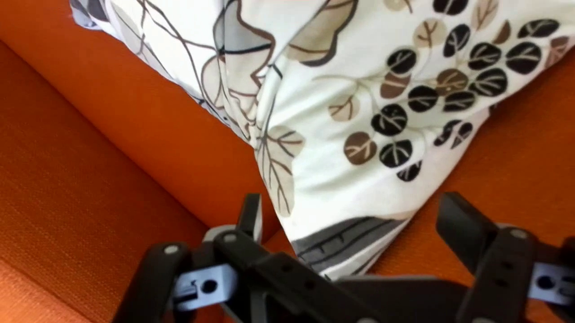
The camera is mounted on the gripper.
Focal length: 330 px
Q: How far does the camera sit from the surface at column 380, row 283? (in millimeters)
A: It's roughly 95 millimeters from the lens.
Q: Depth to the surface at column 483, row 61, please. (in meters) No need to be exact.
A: 0.21 meters from the camera.
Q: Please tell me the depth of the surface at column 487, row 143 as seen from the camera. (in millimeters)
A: Looks like 222 millimeters.
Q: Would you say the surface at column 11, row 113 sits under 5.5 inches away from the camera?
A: Nope.
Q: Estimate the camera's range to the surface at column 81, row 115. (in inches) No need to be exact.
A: The camera is 16 inches from the surface at column 81, row 115.
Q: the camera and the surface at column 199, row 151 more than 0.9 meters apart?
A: Nope.
